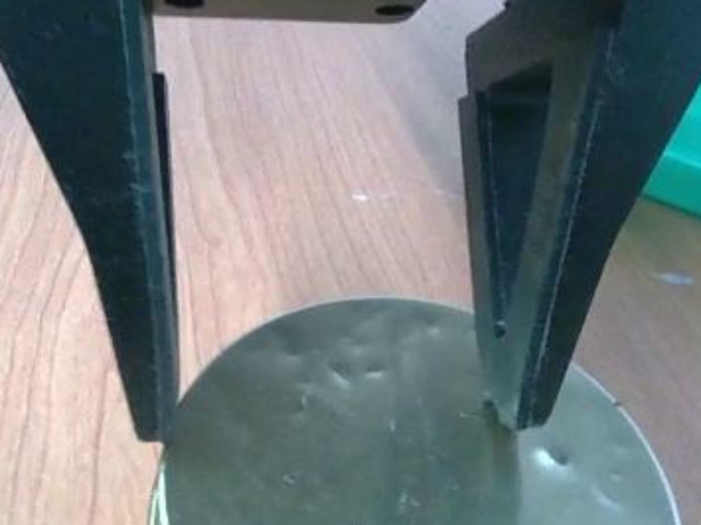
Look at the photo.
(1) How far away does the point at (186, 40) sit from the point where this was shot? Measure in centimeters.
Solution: 41.0cm.
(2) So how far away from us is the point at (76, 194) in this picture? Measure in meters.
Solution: 0.097m.
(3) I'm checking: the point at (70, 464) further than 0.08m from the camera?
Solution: Yes.
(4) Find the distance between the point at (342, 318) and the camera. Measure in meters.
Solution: 0.145m.
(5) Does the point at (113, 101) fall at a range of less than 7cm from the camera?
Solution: No.
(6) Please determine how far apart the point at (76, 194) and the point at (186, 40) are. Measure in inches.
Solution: 13.2in.
